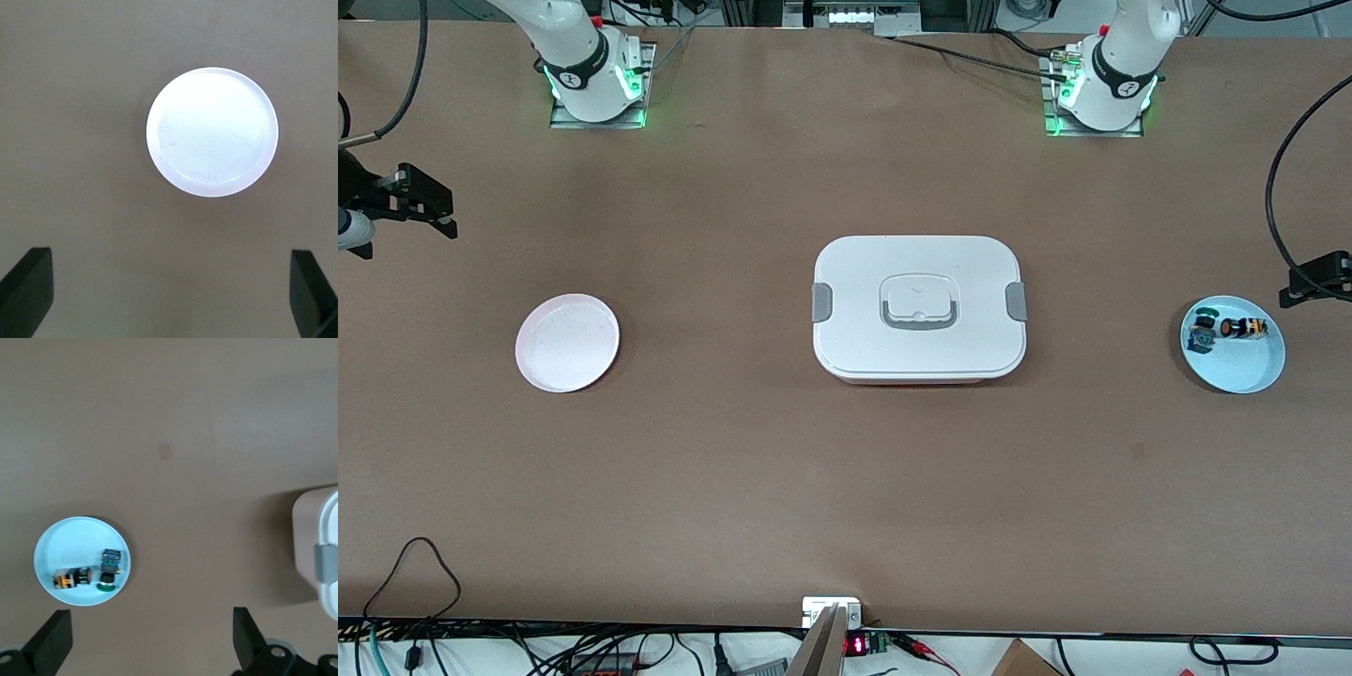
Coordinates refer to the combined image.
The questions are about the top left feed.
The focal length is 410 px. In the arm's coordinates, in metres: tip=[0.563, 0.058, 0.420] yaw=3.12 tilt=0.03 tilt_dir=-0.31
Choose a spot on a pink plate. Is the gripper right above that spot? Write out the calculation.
Pink plate: at (211, 130)
Spot straight below the gripper: (199, 122)
Gap right in the image ~ 0.016 m
Gap up in the image ~ -0.012 m
Image right, in the arm's axes = (cos(yaw), sin(yaw)) = (cos(3.12), sin(3.12)) = (-1.000, 0.022)
Image up, in the arm's axes = (-sin(yaw), cos(yaw)) = (-0.022, -1.000)
Move = gap right * image right + gap up * image up = 0.016 * (-1.000, 0.022) + (-0.012) * (-0.022, -1.000) = (-0.016, 0.012) m
Goal = tip + move = (0.563, 0.058) + (-0.016, 0.012) = (0.547, 0.070) m
Length of the move = sqrt((-0.016)**2 + 0.012**2) = 0.02000 m
Lined up (within 0.02 m)? 0.02000 >= 0.02, so no
